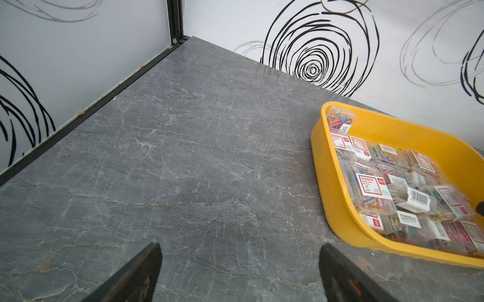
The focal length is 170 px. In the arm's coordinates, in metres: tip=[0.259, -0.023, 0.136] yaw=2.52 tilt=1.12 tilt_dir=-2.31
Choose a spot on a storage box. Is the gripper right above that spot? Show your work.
Storage box: pixel (321, 162)
Going straight down, the gripper lands at: (213, 268)
Offset right in the image ≈ 0.162 m
Offset up in the image ≈ 0.141 m
Image right, in the arm's axes = (cos(yaw), sin(yaw)) = (cos(2.52), sin(2.52)) = (-0.813, 0.582)
Image up, in the arm's axes = (-sin(yaw), cos(yaw)) = (-0.582, -0.813)
Move = offset right × image right + offset up × image up = 0.162 × (-0.813, 0.582) + 0.141 × (-0.582, -0.813) = (-0.214, -0.020) m
Target = tip + move = (0.259, -0.023) + (-0.214, -0.020) = (0.045, -0.043) m
Length of the move = √((-0.214)² + (-0.020)²) = 0.215 m
Lined up (within 0.02 m)? 0.215 ≥ 0.02, so no
